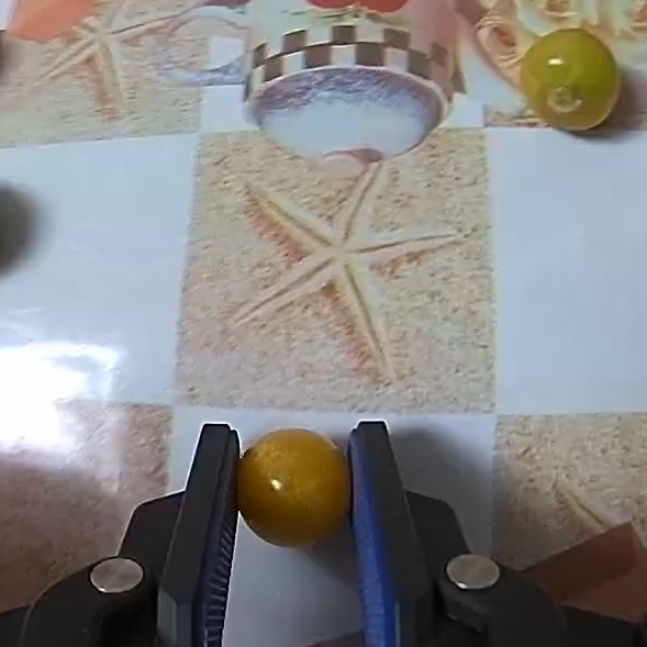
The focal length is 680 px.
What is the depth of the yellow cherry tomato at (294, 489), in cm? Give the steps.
Physical size: about 2.1 cm
Edge pixels: (294, 428), (294, 545)
Size in pixels = 545 - 428 = 117 px
Depth = focal length * physical size / size in pixels = 680 * 2.1 / 117 = 12.2 cm
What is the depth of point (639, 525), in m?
0.115
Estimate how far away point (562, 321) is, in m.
0.130
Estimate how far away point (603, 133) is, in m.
0.139
